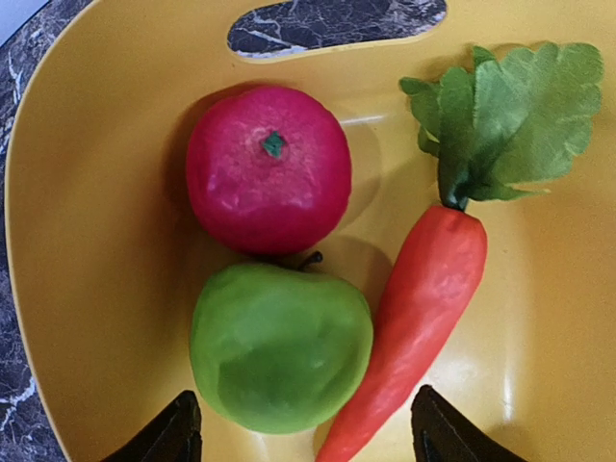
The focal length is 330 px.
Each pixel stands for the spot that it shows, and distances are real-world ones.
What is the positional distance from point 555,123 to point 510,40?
0.037 meters

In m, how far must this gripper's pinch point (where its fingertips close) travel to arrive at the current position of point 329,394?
0.020

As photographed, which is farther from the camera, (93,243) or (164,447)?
(93,243)

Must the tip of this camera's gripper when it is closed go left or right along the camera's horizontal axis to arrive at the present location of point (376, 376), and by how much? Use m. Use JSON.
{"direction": "right", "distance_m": 0.034}

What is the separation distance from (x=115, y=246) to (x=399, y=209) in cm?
13.8

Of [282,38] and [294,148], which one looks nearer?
[294,148]

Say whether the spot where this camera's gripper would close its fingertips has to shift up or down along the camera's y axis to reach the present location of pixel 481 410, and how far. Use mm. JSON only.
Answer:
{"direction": "down", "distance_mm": 62}

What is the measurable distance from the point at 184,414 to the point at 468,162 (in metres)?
0.142

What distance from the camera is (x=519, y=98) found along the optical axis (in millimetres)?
105

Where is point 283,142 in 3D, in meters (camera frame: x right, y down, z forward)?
(-0.006, -0.031, 0.111)

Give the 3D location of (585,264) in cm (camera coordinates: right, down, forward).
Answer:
(12.9, 1.4, 11.0)

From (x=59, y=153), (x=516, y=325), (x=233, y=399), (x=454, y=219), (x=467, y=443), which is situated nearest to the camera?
(x=467, y=443)

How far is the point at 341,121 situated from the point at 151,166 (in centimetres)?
9.9

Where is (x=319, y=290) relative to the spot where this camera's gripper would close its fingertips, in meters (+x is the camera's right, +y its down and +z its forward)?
(0.004, -0.034, 0.022)

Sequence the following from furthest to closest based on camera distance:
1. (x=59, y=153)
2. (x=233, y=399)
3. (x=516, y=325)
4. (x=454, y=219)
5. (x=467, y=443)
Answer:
(x=516, y=325)
(x=454, y=219)
(x=233, y=399)
(x=59, y=153)
(x=467, y=443)

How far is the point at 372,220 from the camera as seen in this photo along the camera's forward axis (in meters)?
0.172

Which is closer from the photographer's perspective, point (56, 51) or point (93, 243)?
point (56, 51)

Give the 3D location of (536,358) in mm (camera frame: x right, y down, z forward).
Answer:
(142, 76, 153)

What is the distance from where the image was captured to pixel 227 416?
0.111m

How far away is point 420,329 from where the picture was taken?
133 mm

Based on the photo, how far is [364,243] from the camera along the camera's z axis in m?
0.172

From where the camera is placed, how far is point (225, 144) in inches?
4.30

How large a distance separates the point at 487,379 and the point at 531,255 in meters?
0.082

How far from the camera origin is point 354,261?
173 millimetres

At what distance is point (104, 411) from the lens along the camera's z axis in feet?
0.289

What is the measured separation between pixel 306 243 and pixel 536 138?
0.329 ft

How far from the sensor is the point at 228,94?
0.127 metres
